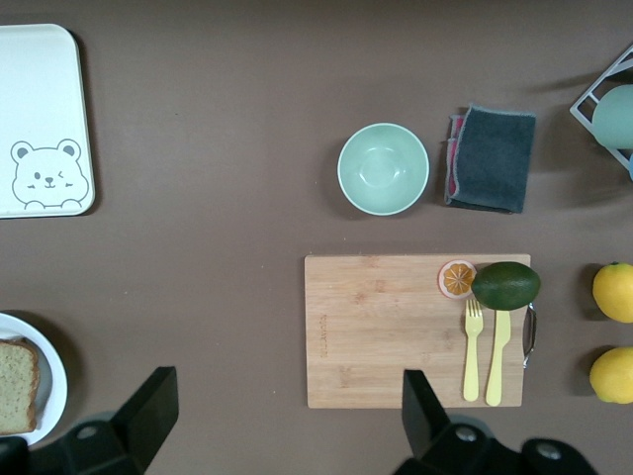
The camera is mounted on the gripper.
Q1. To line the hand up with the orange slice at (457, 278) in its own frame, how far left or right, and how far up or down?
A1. It's 0.216 m to the right and 0.043 m down in the gripper's frame.

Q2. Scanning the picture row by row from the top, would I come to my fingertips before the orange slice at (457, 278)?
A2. No.

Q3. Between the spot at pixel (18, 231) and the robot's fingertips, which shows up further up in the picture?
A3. The spot at pixel (18, 231) is further up in the picture.

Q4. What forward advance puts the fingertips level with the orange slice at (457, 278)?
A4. 0.387 m ahead.

